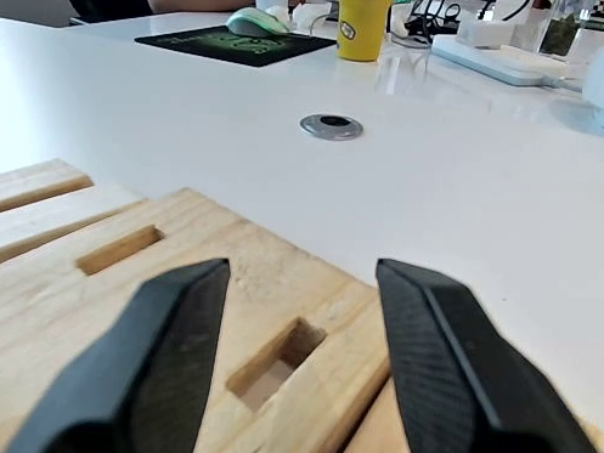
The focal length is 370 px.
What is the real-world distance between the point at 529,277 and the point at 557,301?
18mm

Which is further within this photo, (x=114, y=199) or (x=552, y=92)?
(x=552, y=92)

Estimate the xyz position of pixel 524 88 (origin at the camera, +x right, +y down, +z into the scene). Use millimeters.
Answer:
(303, -187, 530)

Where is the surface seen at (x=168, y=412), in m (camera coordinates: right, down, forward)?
(-0.023, 0.032, 0.061)

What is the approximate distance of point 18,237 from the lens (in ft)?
0.520

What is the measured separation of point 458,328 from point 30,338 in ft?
0.411

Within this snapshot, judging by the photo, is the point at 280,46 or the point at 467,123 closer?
the point at 467,123

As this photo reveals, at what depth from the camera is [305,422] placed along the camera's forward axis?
9.8cm

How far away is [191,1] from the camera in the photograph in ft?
3.123

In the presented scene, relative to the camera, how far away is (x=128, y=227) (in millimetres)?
164

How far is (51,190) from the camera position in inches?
7.80

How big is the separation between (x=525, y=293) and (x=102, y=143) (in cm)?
30.1

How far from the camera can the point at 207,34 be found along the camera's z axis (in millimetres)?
694

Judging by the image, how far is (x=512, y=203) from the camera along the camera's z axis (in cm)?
25.6

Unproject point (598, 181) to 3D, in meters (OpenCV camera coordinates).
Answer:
(0.228, -0.034, 0.294)

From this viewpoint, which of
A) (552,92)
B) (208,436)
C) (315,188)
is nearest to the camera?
(208,436)

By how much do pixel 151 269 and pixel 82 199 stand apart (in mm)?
75

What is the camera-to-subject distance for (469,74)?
0.571m

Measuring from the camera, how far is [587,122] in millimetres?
419

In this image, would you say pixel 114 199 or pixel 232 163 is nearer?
pixel 114 199

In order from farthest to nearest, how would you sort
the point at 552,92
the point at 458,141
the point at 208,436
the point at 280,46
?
the point at 280,46
the point at 552,92
the point at 458,141
the point at 208,436

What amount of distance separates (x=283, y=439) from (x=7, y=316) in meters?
0.101

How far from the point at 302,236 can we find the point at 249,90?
0.931 ft
